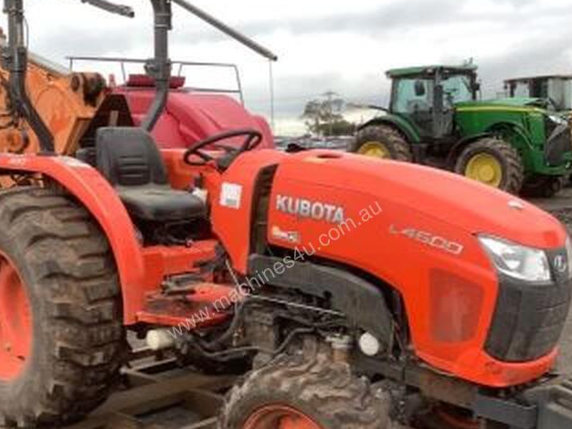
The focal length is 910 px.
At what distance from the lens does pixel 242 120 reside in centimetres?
695

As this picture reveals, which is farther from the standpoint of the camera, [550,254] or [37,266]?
[37,266]

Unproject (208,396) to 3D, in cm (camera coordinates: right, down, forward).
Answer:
(-41, 96, 475)

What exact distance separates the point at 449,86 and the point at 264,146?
11711mm

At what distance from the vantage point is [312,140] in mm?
16538

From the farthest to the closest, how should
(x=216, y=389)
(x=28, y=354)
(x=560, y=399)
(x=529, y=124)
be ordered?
1. (x=529, y=124)
2. (x=216, y=389)
3. (x=28, y=354)
4. (x=560, y=399)

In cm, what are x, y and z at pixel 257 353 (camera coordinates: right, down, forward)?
(-12, 56, 363)

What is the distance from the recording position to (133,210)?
4167mm

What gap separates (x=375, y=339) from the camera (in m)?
3.19

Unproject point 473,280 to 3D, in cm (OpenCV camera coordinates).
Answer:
(62, 22, 301)

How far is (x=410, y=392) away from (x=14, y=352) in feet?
7.28

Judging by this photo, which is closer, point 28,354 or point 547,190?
point 28,354

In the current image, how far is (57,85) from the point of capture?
21.6 ft

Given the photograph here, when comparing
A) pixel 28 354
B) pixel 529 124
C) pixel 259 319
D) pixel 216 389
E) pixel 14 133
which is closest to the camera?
pixel 259 319

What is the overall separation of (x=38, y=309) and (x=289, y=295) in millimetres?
1182

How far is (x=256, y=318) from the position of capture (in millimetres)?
3565

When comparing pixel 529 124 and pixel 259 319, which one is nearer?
pixel 259 319

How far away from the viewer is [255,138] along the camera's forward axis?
4300 millimetres

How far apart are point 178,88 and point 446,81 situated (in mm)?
9923

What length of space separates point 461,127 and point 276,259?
12699 millimetres

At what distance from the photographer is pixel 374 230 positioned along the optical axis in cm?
321

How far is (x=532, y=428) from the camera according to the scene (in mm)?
3008

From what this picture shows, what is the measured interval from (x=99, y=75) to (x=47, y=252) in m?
2.87
